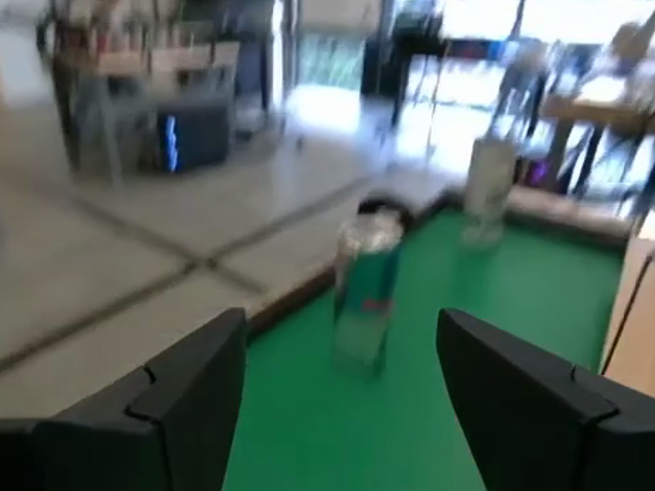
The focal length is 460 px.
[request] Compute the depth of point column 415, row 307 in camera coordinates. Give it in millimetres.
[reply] About 532 millimetres from the camera.
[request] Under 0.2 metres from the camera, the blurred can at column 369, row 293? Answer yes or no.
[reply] no
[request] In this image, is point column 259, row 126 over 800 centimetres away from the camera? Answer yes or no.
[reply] no
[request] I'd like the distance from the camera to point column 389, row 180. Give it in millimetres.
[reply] It's about 3170 millimetres away.
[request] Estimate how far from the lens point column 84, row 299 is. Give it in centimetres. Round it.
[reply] Close to 189 centimetres.
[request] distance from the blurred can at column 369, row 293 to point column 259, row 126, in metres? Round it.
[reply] About 4.24 metres.
